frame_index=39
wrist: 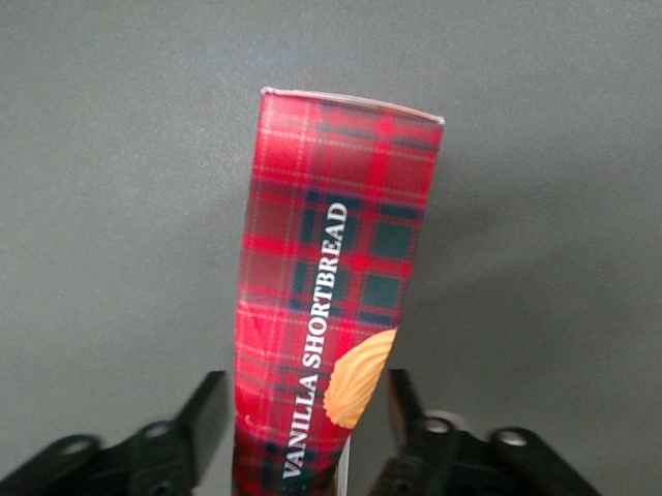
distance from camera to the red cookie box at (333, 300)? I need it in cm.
9.7cm
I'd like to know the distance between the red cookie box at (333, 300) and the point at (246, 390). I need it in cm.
3.3cm
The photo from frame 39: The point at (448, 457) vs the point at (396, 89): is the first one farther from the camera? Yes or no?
No
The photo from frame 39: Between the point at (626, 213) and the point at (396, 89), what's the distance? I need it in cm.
12.1cm
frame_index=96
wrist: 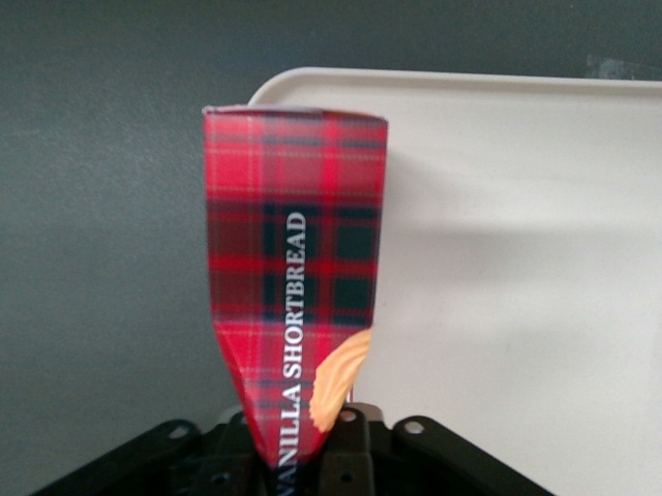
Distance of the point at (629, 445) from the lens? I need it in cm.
24.9cm
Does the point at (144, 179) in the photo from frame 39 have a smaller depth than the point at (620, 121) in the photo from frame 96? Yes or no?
Yes
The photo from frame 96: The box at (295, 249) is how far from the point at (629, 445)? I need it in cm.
28.1cm
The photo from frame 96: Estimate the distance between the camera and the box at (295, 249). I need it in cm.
8.3cm
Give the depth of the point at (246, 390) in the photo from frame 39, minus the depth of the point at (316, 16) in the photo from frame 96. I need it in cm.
-10.1cm
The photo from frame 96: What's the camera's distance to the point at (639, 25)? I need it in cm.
21.6cm
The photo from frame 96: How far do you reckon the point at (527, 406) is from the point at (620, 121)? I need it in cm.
17.2cm
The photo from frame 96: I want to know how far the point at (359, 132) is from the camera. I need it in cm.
7.9cm
